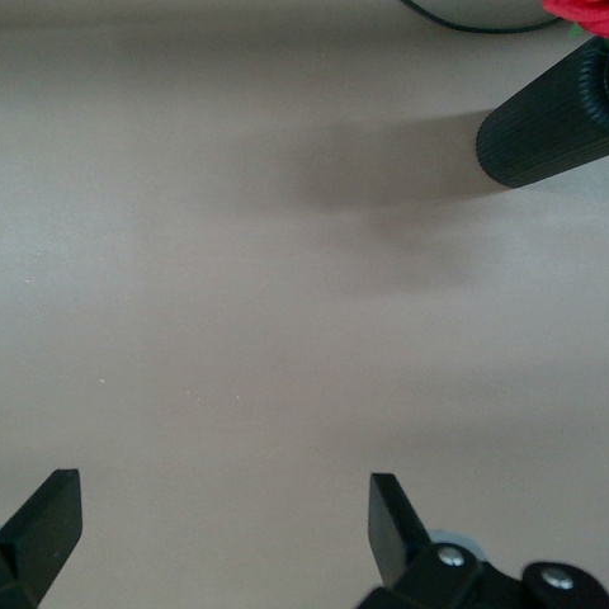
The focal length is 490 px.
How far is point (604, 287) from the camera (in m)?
0.572
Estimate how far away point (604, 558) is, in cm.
58.9
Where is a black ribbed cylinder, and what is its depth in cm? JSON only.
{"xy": [570, 119], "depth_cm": 40.5}
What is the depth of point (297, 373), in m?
0.574
